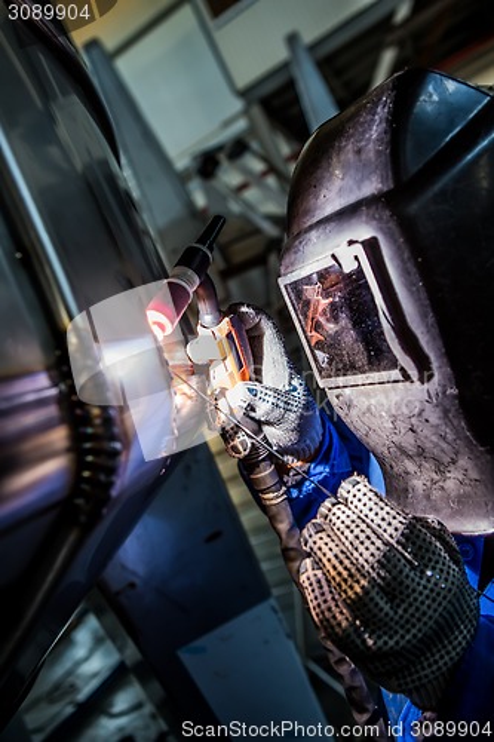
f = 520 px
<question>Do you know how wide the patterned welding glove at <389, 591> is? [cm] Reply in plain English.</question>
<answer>12.2 centimetres, roughly.</answer>
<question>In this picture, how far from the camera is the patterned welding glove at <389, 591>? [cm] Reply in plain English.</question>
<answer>About 39.5 centimetres.</answer>
